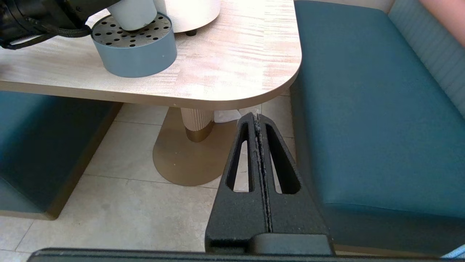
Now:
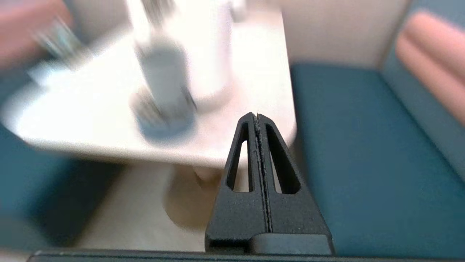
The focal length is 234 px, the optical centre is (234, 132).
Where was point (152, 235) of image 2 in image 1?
[142, 191]
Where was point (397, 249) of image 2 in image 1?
[401, 198]
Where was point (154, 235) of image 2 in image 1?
[144, 190]
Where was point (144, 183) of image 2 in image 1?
[130, 138]
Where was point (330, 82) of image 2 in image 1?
[333, 23]
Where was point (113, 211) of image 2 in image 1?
[98, 167]
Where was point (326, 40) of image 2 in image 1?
out of view
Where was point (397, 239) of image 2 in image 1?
[401, 189]
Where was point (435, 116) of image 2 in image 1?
[449, 60]
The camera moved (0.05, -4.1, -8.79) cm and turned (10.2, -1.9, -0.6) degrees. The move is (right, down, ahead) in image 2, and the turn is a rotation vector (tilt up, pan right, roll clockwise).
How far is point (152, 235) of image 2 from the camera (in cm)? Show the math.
Match in image 1: (142, 191)
Lens distortion: small
Without the rotation = (142, 191) rotated by (-10.2, 1.9, 0.6) degrees = (145, 236)
Shift in x = 145 - 152 = -7 px, too small to triangulate
Estimated depth ≈ 105.7 cm
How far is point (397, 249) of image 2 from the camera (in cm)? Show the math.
Match in image 1: (401, 198)
Lens distortion: small
Without the rotation = (401, 198) rotated by (-10.2, 1.9, 0.6) degrees = (425, 250)
Shift in x = 425 - 397 = 28 px
Pixels from centre = 425 - 234 = 191 px
Depth = (focal length × move right - pixels from centre × move ahead) / shift = (234 × 0.05 - 191 × (-8.79)) / 28 = (11.7 - (-1678.89)) / 28 = 1690.59 / 28 = 60.4 cm
